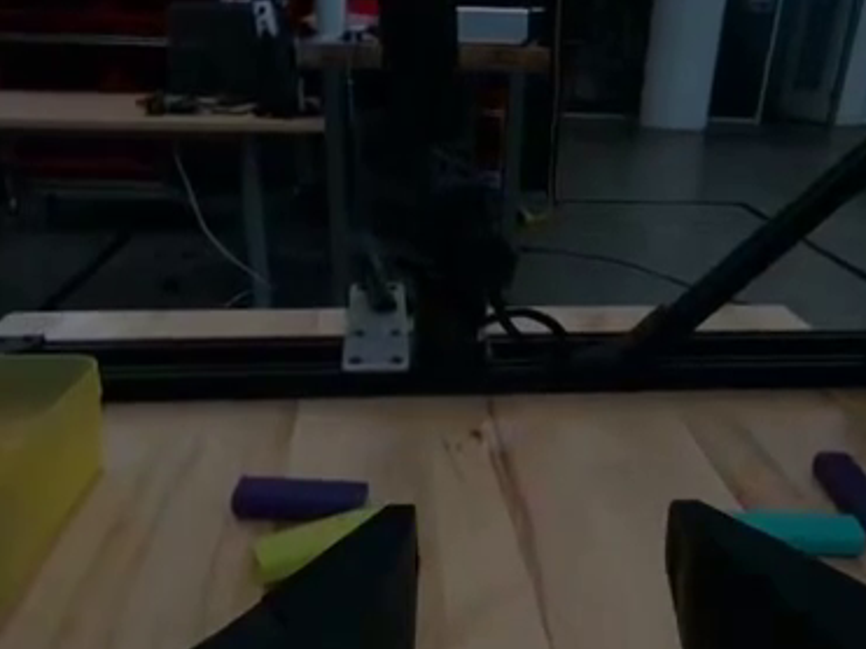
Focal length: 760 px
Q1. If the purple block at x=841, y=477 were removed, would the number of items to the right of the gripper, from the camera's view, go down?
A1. yes

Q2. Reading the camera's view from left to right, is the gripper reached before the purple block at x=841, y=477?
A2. yes

